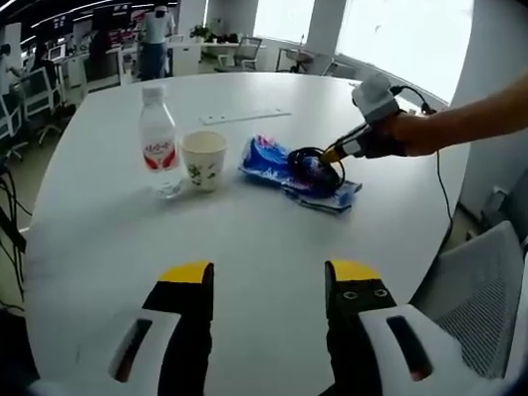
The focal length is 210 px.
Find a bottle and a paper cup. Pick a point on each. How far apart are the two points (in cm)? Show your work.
Bottle: at (160, 155), depth ≈ 25.3 cm
Paper cup: at (196, 155), depth ≈ 28.4 cm
Gap in the image plane ≈ 4.2 cm
Depth gap = 28.4 − 25.3 = 3.1 cm
Distance = √(gap in the image plane² + depth gap²) = √(4.2² + 3.1²) = 5.2 cm
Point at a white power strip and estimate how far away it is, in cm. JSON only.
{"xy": [220, 118], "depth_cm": 56.1}
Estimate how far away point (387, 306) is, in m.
0.061
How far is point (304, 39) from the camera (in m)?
2.978
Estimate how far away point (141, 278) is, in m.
0.194
